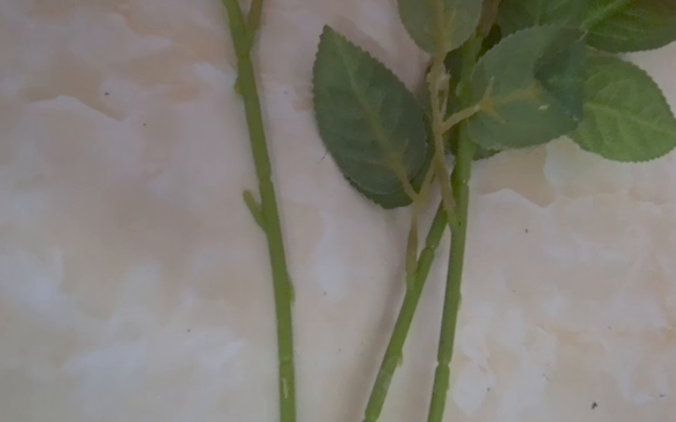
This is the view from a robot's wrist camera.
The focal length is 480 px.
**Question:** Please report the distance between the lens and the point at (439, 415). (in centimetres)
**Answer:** 16.0cm

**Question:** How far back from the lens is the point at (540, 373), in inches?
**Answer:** 6.8in

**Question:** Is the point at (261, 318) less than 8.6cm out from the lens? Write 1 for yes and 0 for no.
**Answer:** 0

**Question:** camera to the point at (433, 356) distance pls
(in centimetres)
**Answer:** 16.7cm

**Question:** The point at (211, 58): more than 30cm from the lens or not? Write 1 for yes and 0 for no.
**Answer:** 0

